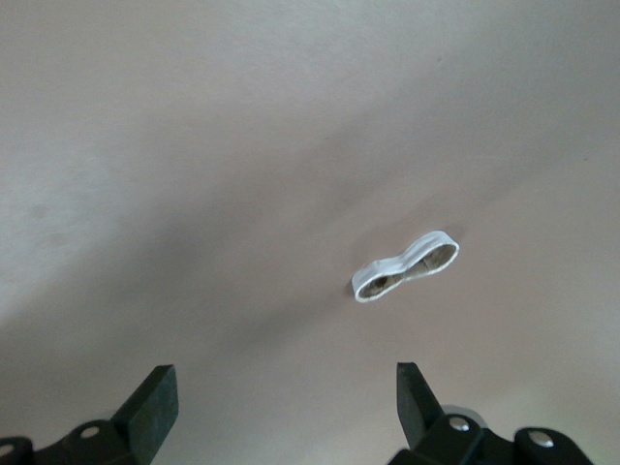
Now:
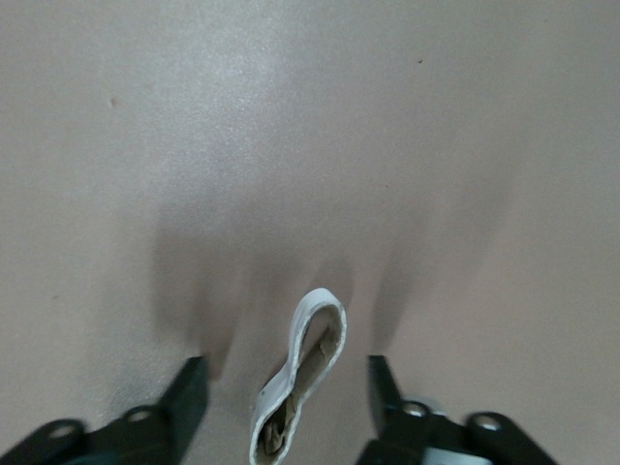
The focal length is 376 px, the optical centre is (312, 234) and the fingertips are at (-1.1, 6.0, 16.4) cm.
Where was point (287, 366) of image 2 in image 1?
[403, 258]
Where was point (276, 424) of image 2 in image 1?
[378, 282]
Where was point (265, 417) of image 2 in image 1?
[381, 275]
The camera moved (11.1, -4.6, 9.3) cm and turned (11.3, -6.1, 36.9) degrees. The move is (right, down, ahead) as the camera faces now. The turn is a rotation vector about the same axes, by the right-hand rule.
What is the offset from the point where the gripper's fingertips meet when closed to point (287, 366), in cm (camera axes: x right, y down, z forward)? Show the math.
In image 1: (403, 258)
Lens distortion: small
Corrected for the turn = (403, 258) rotated by (-11.3, 6.1, -36.9) degrees = (466, 255)
Shift in x = 466 - 287 = 179 px
Pixels from centre = 466 - 312 = 154 px
Depth = (focal length · move right - pixels from centre · move ahead) / shift = (376 · 11.1 - 154 · 9.3) / 179 = (4173.6 - 1432.2) / 179 = 2741.4 / 179 = 15.3 cm
Right of the camera = (x - centre x) · depth / focal length = (287 - 312) · 15.3 / 376 = -1.0 cm
Down from the camera = (y - centre y) · depth / focal length = (366 - 234) · 15.3 / 376 = 5.4 cm
Offset = (right, down, depth) - fingertips = (-1.0, 5.4, 15.3) - (-1.1, 6.0, 16.4) = (0.1, -0.6, -1.1) cm
Between the fingers? yes
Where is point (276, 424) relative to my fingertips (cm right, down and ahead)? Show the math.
In image 1: (378, 282)
Lens distortion: small
Corrected for the turn = (378, 282) rotated by (-11.3, 6.1, -36.9) degrees = (461, 291)
Shift in x = 461 - 276 = 185 px
Pixels from centre = 461 - 312 = 149 px
Depth = (focal length · move right - pixels from centre · move ahead) / shift = (376 · 11.1 - 149 · 9.3) / 185 = (4173.6 - 1385.7) / 185 = 2787.9 / 185 = 15.1 cm
Right of the camera = (x - centre x) · depth / focal length = (276 - 312) · 15.1 / 376 = -1.4 cm
Down from the camera = (y - centre y) · depth / focal length = (424 - 234) · 15.1 / 376 = 7.6 cm
Offset = (right, down, depth) - fingertips = (-1.4, 7.6, 15.1) - (-1.1, 6.0, 16.4) = (-0.3, 1.6, -1.3) cm
Between the fingers? maybe
